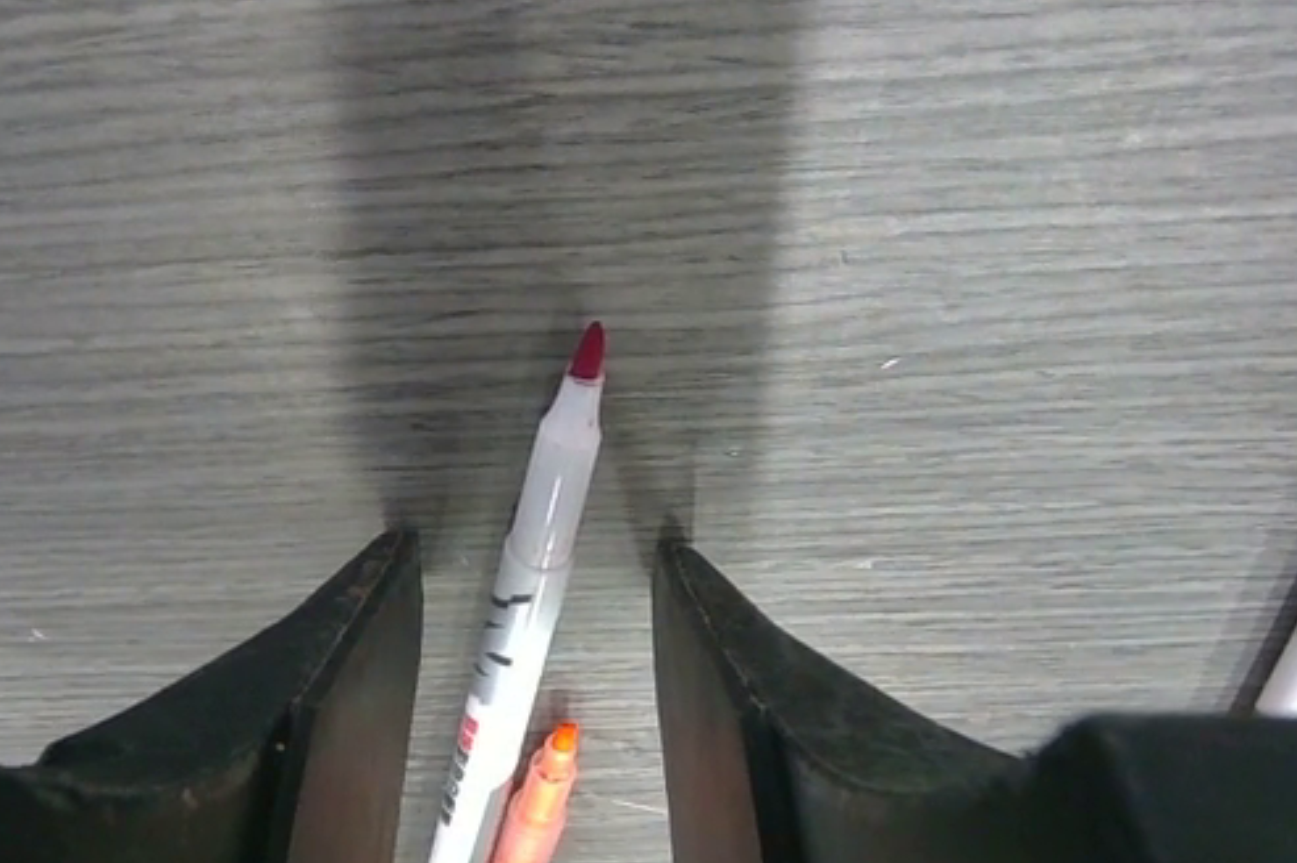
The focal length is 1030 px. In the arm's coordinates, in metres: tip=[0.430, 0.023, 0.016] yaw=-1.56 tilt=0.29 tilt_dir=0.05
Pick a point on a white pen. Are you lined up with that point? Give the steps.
White pen: at (532, 577)
Spot straight below the gripper: (533, 556)
Gap right in the image ≈ 0.000 m
Gap up in the image ≈ 0.002 m
Image right, in the arm's axes = (cos(yaw), sin(yaw)) = (cos(-1.56), sin(-1.56)) = (0.011, -1.000)
Image up, in the arm's axes = (-sin(yaw), cos(yaw)) = (1.000, 0.011)
Move = gap right × image right + gap up × image up = 0.000 × (0.011, -1.000) + 0.002 × (1.000, 0.011) = (0.002, 0.000) m
New position = tip + move = (0.430, 0.023) + (0.002, 0.000) = (0.432, 0.023) m
Distance to move = √(0.002² + 0.000²) = 0.002 m
Lined up (within 0.02 m)? 0.002 < 0.02, so yes
